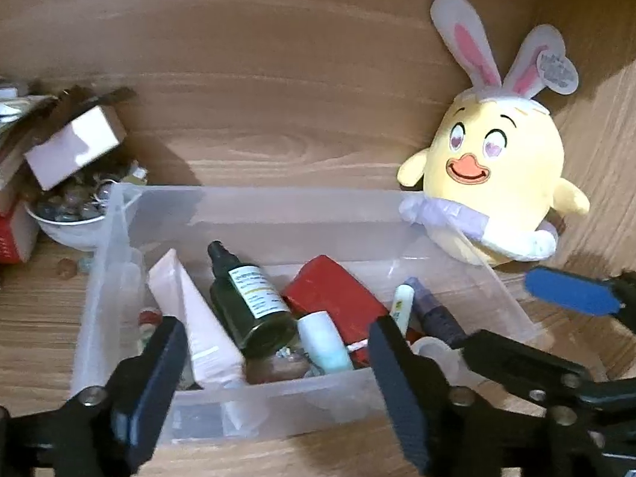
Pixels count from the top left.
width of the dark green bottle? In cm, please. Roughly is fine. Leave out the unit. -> 4
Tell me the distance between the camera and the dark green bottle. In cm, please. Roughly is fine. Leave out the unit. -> 22
